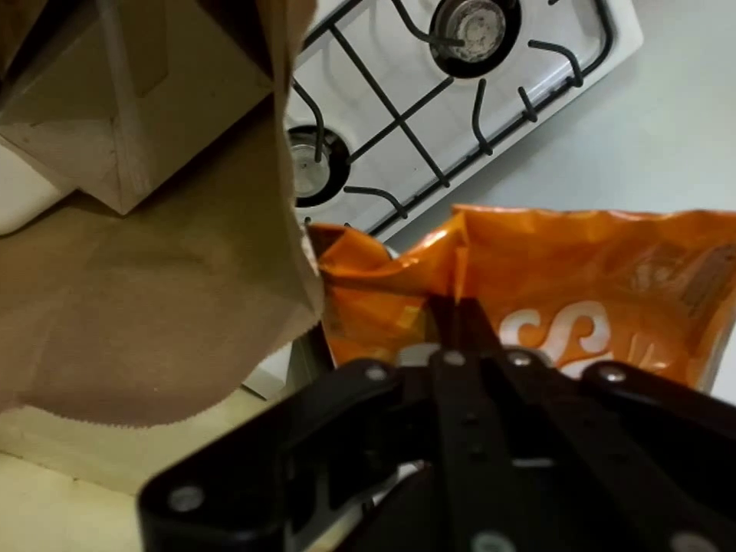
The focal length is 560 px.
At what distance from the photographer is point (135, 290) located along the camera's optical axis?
22.1cm

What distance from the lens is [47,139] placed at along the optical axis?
0.836ft

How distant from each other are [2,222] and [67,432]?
0.172 meters

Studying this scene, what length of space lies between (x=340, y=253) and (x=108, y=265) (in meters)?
0.128

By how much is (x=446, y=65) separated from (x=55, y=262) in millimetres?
431

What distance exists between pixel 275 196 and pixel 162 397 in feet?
0.318

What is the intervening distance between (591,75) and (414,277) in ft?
1.836

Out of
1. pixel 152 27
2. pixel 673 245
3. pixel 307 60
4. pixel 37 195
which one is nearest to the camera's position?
pixel 673 245

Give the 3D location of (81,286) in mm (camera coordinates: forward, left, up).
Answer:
(228, 118, -4)

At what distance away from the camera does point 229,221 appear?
9.60 inches

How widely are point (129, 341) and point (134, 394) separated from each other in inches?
1.08

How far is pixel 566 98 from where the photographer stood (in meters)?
0.633

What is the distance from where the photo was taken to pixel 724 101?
2.014 ft

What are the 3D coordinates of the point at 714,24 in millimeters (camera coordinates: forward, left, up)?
(645, -385, 280)

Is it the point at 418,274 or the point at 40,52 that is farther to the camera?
the point at 40,52

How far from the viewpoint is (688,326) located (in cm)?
16.9

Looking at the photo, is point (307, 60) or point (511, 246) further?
point (307, 60)

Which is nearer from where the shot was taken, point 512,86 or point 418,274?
point 418,274

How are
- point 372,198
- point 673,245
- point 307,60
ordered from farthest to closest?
point 372,198 > point 307,60 > point 673,245

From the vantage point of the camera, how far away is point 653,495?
78mm

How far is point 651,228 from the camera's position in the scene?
157 millimetres

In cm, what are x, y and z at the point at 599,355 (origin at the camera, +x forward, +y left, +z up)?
(17.6, -7.1, -2.4)

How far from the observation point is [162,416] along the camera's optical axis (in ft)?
0.550
